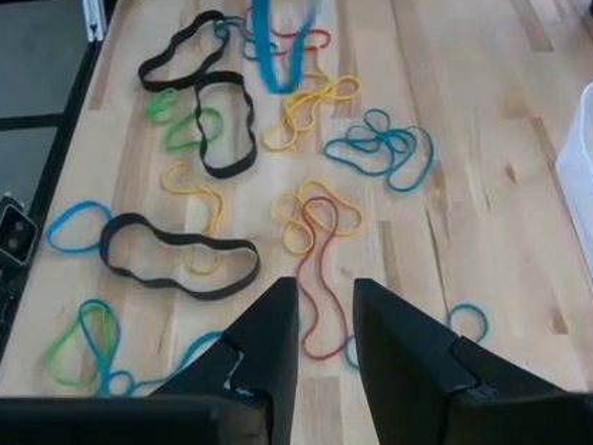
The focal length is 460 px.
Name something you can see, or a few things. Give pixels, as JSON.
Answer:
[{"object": "red band", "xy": [315, 275]}]

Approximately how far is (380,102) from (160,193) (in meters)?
0.25

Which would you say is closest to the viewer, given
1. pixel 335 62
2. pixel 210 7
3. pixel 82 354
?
pixel 82 354

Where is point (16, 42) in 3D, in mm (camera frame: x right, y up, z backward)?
(-1256, 808, -2052)

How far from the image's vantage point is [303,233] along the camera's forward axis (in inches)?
16.38

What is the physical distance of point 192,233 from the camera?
41.8 centimetres

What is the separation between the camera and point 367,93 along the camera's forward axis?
505 mm

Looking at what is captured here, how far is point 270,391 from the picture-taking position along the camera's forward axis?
0.204 ft

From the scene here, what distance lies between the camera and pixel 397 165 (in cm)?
44.8

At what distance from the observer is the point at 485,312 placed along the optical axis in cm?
36.4

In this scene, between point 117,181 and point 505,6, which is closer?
point 117,181

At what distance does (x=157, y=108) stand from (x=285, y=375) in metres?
0.49

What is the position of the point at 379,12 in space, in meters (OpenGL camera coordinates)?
(0.103, 0.262, -0.580)

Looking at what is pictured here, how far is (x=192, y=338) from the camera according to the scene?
37.2cm

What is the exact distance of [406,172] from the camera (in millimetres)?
443

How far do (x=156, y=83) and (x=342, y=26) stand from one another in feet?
0.77

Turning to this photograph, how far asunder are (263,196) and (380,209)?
109 mm

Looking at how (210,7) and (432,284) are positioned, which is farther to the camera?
(210,7)
